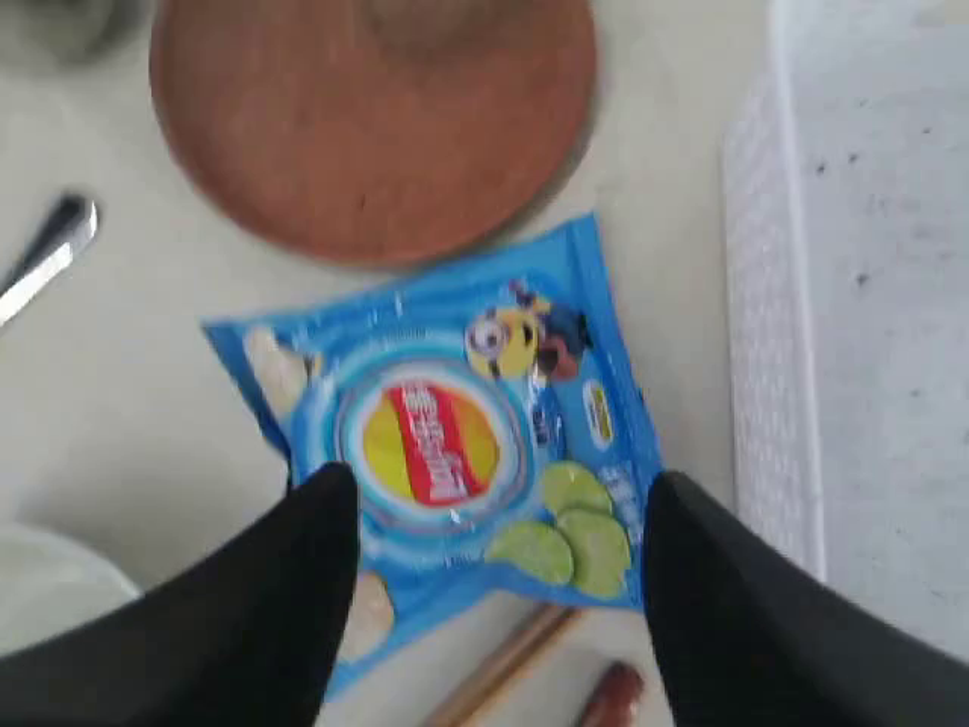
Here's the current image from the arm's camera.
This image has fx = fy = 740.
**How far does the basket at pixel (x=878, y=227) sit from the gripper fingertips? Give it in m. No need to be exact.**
0.20 m

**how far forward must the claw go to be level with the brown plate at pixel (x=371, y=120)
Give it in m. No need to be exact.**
0.18 m

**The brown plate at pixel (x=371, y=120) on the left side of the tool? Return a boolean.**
true

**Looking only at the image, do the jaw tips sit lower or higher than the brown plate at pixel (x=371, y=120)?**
lower

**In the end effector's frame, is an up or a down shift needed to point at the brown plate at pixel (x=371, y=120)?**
up

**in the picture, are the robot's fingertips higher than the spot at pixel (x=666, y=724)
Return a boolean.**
true

